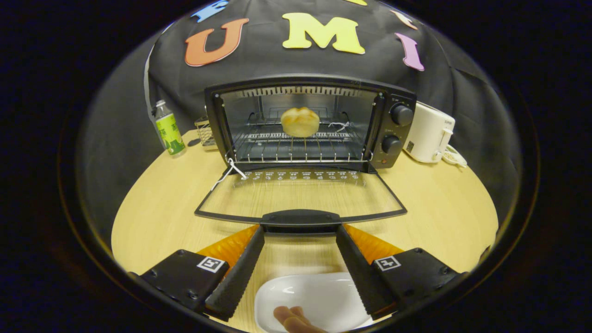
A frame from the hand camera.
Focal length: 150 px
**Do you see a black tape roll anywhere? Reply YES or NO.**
NO.

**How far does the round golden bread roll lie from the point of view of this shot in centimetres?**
22.7 centimetres.

